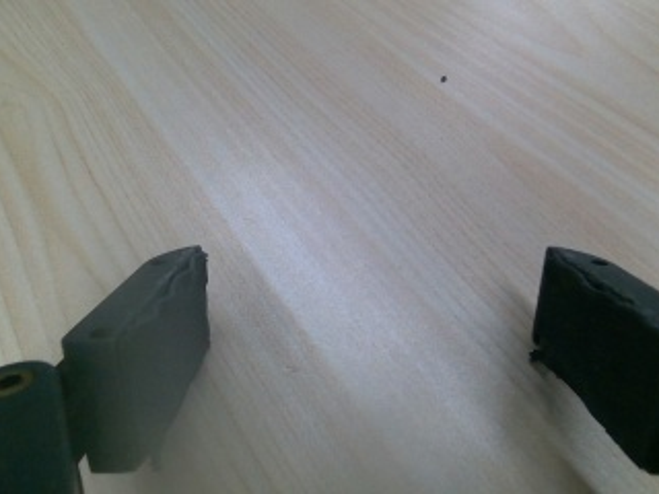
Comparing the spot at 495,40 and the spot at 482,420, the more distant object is the spot at 495,40.
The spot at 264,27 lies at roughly 6.3 inches from the camera.
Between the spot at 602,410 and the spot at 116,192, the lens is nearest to the spot at 602,410.
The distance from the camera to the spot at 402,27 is 6.3 inches.
